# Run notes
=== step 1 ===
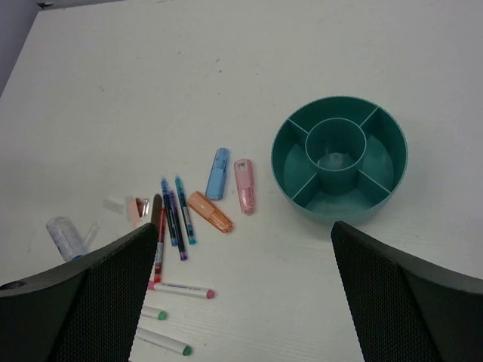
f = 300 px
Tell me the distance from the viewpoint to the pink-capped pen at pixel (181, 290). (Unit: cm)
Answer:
Looking through the camera, the pink-capped pen at pixel (181, 290) is about 42.3cm away.
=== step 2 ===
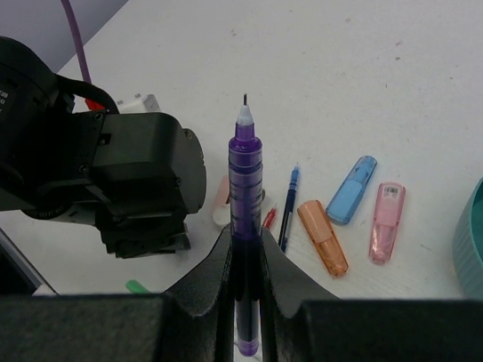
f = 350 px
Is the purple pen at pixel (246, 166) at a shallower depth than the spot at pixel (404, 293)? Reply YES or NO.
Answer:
YES
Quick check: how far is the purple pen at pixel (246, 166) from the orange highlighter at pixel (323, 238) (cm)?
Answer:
Going straight from the purple pen at pixel (246, 166) to the orange highlighter at pixel (323, 238) covers 27.5cm.
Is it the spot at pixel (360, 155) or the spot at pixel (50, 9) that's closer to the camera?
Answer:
Of the spot at pixel (360, 155) and the spot at pixel (50, 9), the lower depth value goes to the spot at pixel (360, 155).
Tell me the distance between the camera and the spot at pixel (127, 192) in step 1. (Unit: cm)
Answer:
The z-distance from the camera to the spot at pixel (127, 192) in step 1 is 51.5cm.
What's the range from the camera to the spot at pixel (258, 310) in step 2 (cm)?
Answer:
The distance between the camera and the spot at pixel (258, 310) in step 2 comes out to 13.0cm.
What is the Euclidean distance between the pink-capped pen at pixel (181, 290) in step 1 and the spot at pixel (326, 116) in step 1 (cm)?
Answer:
Taking depth into account, the pink-capped pen at pixel (181, 290) in step 1 and the spot at pixel (326, 116) in step 1 are 31.1cm apart.
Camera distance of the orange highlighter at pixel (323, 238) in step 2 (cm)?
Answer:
As far as I can tell, the orange highlighter at pixel (323, 238) in step 2 is 35.4cm from the camera.
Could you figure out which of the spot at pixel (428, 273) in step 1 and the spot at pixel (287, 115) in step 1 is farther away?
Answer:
Between the spot at pixel (287, 115) in step 1 and the spot at pixel (428, 273) in step 1, the one that lies farther from the camera is the spot at pixel (287, 115) in step 1.
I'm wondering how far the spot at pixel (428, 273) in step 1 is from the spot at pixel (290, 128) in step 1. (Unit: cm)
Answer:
A straight line from the spot at pixel (290, 128) in step 1 to the spot at pixel (428, 273) in step 1 would be 30.9cm long.
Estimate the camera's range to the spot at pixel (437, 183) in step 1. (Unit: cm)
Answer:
The distance from the camera to the spot at pixel (437, 183) in step 1 is 38.2cm.
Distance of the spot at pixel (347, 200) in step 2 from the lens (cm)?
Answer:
The range from the camera to the spot at pixel (347, 200) in step 2 is 36.6cm.
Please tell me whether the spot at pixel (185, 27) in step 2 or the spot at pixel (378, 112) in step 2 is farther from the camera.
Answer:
Of the pair the spot at pixel (185, 27) in step 2 and the spot at pixel (378, 112) in step 2, the one farther out is the spot at pixel (185, 27) in step 2.
